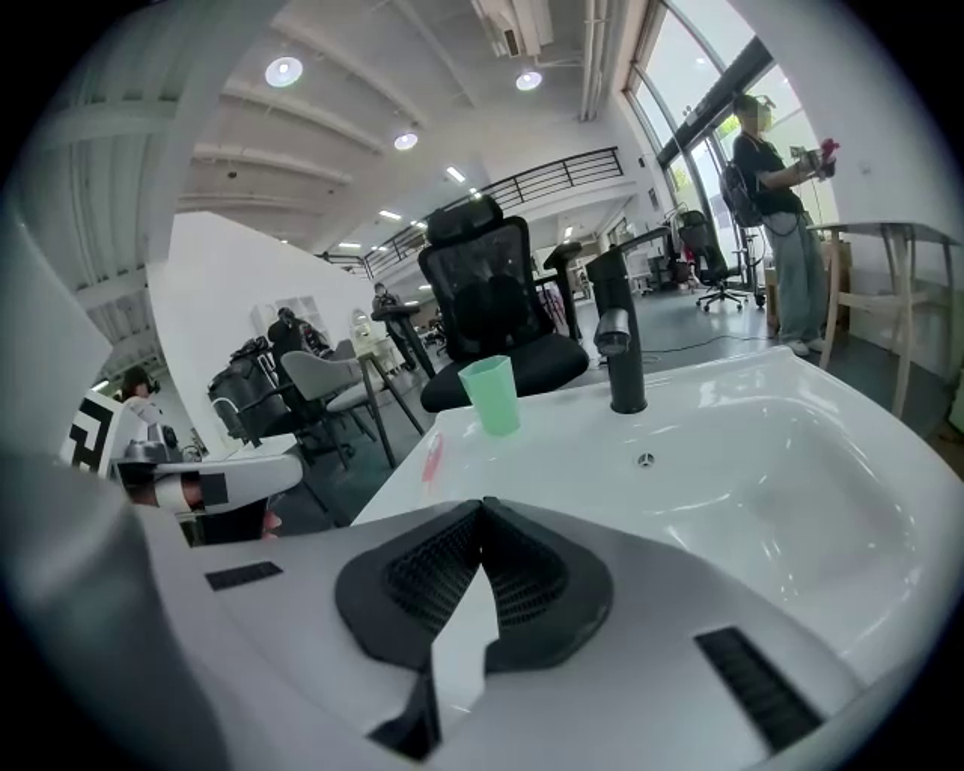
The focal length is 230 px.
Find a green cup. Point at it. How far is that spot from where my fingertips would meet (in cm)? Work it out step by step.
Where the fingertips would meet: pixel (469, 494), depth ≈ 10.7 cm
Green cup: pixel (490, 393), depth ≈ 26.8 cm
Ahead = object depth - fingertip depth = 26.8 - 10.7 = 16.1 cm
Right of the fingertips ≈ 1.5 cm
Down from the fingertips ≈ -4.5 cm
Distance = sqrt(ahead^2 + right^2 + down^2) = sqrt(16.1^2 + 1.5^2 + (-4.5)^2) = 16.8 cm
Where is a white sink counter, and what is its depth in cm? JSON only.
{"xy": [543, 454], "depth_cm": 23.6}
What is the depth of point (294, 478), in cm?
13.3
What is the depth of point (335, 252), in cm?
477.9
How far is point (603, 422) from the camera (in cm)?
24.4
